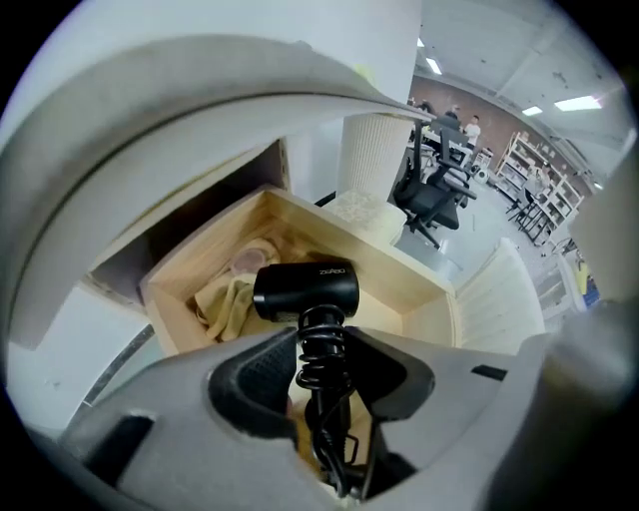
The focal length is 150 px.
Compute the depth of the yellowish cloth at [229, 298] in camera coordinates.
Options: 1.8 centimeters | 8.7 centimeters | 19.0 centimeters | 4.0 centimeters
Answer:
19.0 centimeters
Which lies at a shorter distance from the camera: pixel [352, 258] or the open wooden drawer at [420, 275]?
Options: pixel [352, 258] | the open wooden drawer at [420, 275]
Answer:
the open wooden drawer at [420, 275]
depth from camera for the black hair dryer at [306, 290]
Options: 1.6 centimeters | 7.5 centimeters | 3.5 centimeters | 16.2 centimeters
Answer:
16.2 centimeters
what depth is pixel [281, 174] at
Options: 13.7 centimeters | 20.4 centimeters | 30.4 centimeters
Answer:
20.4 centimeters
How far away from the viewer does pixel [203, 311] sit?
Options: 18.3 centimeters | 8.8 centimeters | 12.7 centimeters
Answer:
18.3 centimeters
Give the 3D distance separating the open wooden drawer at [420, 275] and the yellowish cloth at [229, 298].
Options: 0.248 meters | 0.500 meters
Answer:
0.248 meters
